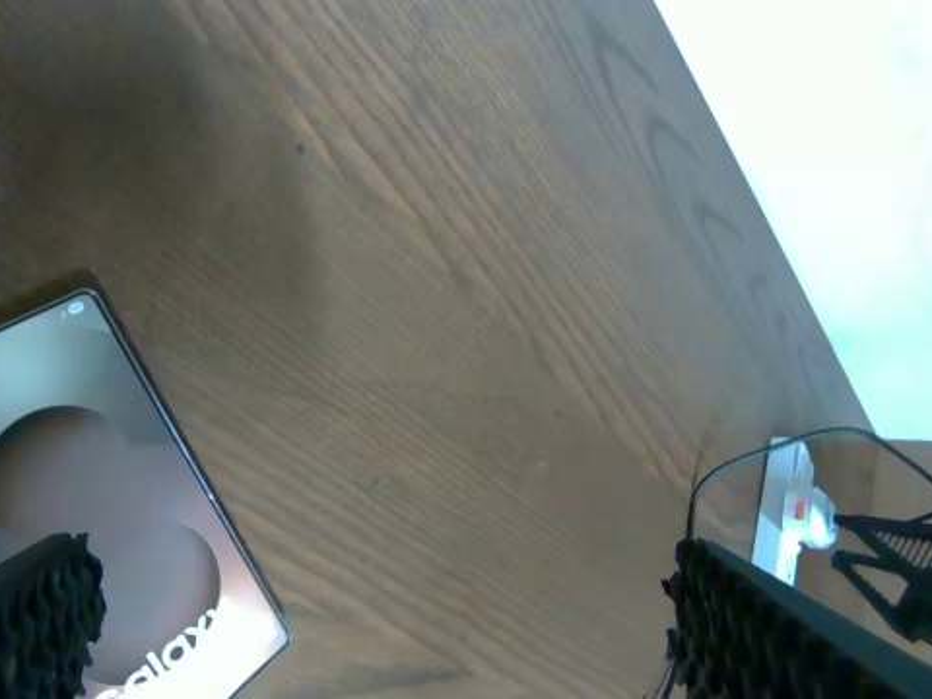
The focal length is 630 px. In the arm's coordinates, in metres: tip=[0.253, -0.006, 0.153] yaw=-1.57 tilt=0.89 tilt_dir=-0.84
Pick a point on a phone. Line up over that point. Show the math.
Phone: at (16, 437)
Where the gripper would land: (73, 479)
Gap right in the image ≈ -0.018 m
Gap up in the image ≈ 0.015 m
Image right, in the arm's axes = (cos(yaw), sin(yaw)) = (cos(-1.57), sin(-1.57)) = (0.001, -1.000)
Image up, in the arm's axes = (-sin(yaw), cos(yaw)) = (1.000, 0.001)
Move = gap right × image right + gap up × image up = -0.018 × (0.001, -1.000) + 0.015 × (1.000, 0.001) = (0.015, 0.018) m
New position = tip + move = (0.253, -0.006) + (0.015, 0.018) = (0.268, 0.012) m
Distance to move = √(0.015² + 0.018²) = 0.023 m
Lined up to begin with (within 0.02 m)? 0.023 ≥ 0.02, so no
